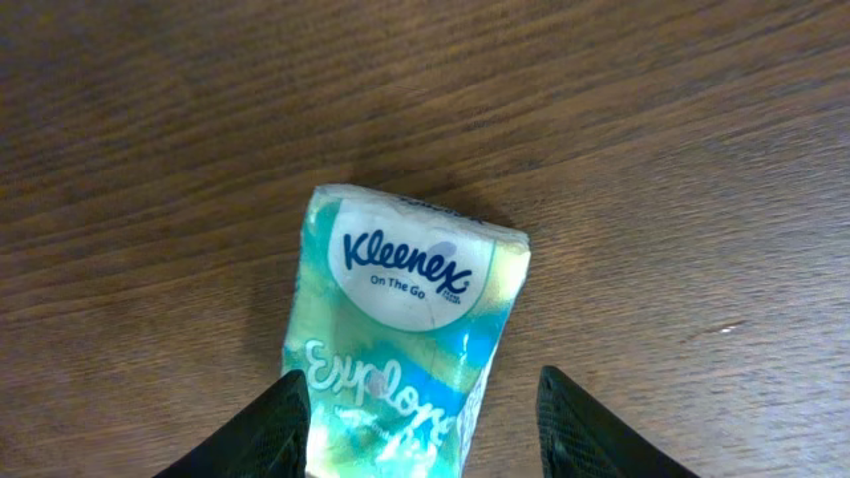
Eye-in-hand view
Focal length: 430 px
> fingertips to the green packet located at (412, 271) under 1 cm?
No.
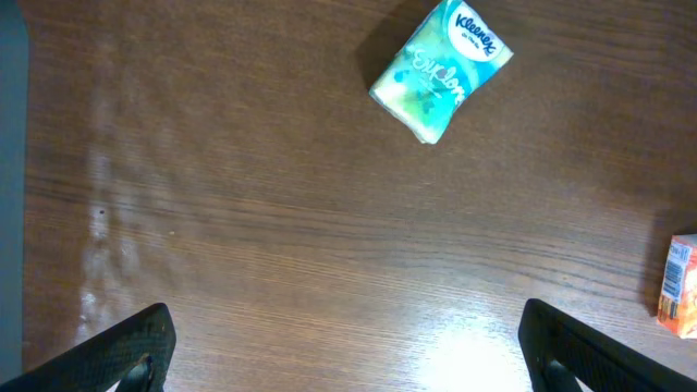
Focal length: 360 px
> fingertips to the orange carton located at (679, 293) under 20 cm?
No.
